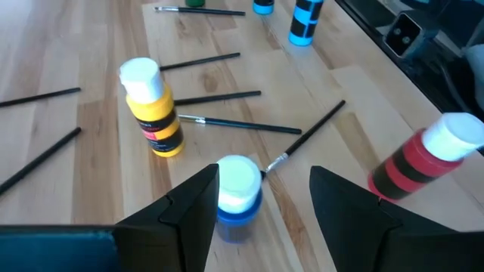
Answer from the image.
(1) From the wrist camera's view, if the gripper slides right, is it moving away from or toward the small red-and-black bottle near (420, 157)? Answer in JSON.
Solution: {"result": "toward"}
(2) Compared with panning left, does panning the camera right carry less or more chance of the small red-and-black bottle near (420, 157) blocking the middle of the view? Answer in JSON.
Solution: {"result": "more"}
